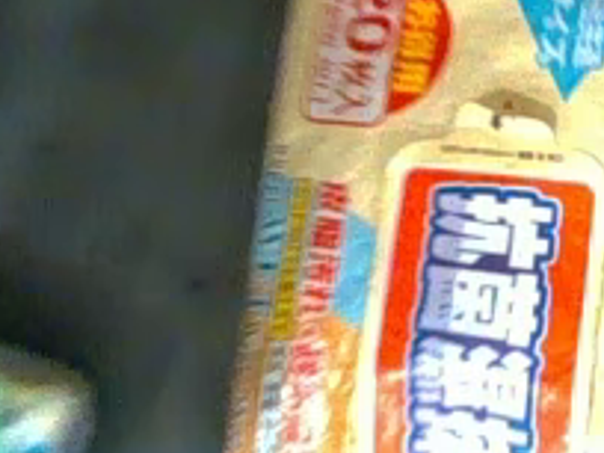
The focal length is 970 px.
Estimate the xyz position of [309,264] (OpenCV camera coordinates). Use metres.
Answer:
(0.003, 0.008, 0.218)

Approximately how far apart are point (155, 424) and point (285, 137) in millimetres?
82

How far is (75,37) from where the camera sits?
26.0 cm

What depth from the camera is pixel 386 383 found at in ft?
0.68

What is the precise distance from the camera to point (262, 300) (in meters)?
0.22

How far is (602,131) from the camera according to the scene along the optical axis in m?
0.18

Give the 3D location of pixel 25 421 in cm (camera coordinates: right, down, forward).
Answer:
(-5.8, 4.3, 23.8)

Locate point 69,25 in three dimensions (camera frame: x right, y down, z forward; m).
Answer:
(-0.056, -0.051, 0.259)

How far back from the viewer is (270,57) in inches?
9.89

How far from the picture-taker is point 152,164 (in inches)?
10.11

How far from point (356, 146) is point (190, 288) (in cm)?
6.5

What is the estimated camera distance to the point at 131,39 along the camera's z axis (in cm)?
25.8

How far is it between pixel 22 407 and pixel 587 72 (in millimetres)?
146

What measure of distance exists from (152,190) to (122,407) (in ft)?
0.18

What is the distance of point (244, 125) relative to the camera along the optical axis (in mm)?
252

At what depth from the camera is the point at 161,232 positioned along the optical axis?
0.26 m
